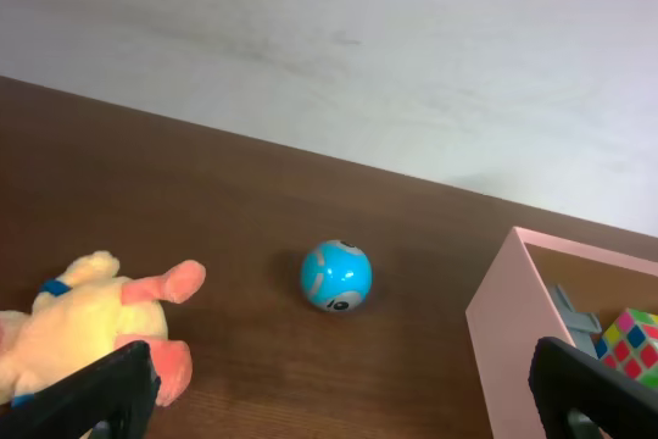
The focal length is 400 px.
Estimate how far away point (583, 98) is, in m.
0.558
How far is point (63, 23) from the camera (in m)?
0.544
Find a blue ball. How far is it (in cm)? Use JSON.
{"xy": [336, 278], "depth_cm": 31.0}
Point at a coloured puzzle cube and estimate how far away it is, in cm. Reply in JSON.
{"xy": [647, 346], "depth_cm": 31.9}
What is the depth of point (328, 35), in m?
0.532
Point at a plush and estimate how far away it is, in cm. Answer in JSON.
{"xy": [22, 349], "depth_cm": 20.3}
